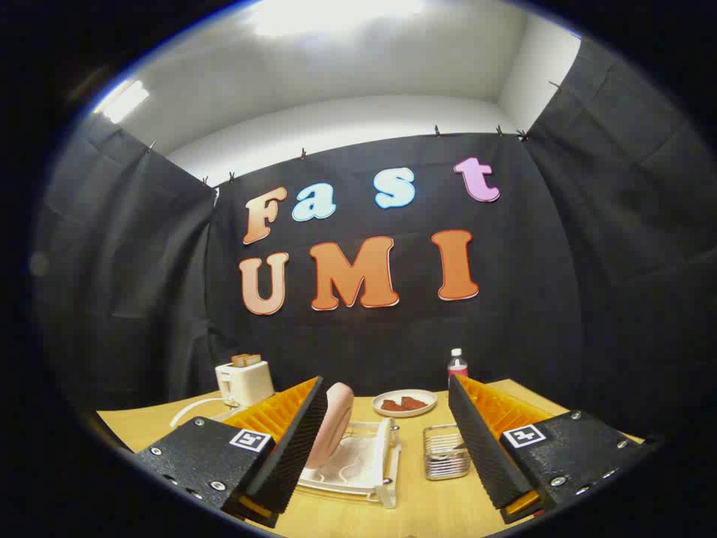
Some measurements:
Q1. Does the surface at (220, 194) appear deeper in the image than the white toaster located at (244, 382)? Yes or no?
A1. yes

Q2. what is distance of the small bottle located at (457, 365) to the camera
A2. ~23.5 inches

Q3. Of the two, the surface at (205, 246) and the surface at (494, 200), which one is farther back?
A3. the surface at (205, 246)

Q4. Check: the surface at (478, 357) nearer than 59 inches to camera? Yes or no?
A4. yes

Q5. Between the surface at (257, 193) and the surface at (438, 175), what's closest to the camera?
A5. the surface at (438, 175)

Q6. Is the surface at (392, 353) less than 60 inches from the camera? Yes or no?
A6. yes

